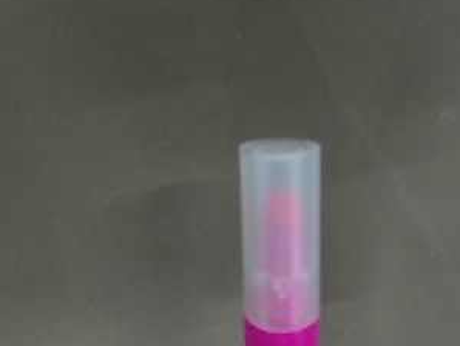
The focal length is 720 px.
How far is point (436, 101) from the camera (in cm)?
16.8
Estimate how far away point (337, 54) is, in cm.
16.7
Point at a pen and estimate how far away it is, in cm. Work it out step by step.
Location: (280, 169)
Edge pixels: (246, 335), (317, 335)
Apparent span = 317 − 246 = 71 px
True span ≈ 1.5 cm
Depth = focal length × true span ÷ apparent span = 720 × 1.5 ÷ 71 = 15.2 cm
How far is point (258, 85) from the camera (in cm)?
16.9
